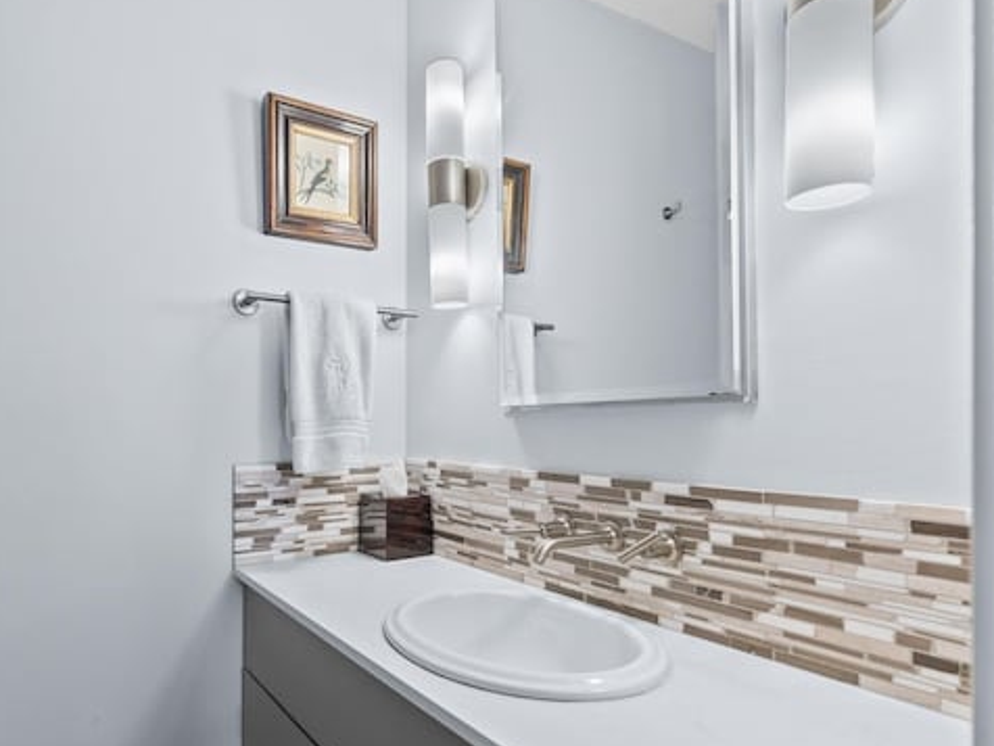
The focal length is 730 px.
Prompt: Can you tell if the white hand towel at pixel (328, 381) is more than 0.6 m away from the camera? Return JSON.
Response: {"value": true}

Prompt: Assess if the chrome towel bar is at a larger distance from the camera than the white oval sink basin. Return JSON.
Response: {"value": true}

Prompt: How far is the wall sconce light at pixel (450, 187) from where the picture was taken? (Unit: m) Return JSON.
Response: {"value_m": 1.53}

Prompt: how far away is the framed picture at pixel (320, 174) from the camera in this shot
(Unit: m) Return JSON.
Response: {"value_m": 1.58}

Prompt: Please tell me the depth of pixel (387, 230) as seen from the camera. (Unit: m) Return JSON.
Response: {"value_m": 1.69}

Prompt: In this image, which is closer: pixel (203, 533) or pixel (876, 258)? Return JSON.
Response: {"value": "pixel (876, 258)"}

Prompt: What's the z-distance of pixel (86, 665) from the camera? (Unit: m) Return JSON.
Response: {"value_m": 1.36}

Prompt: Quick check: how far is the framed picture at pixel (320, 174) from the white hand towel at pixel (328, 381)? (Unit: m) Return JSON.
Response: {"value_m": 0.46}

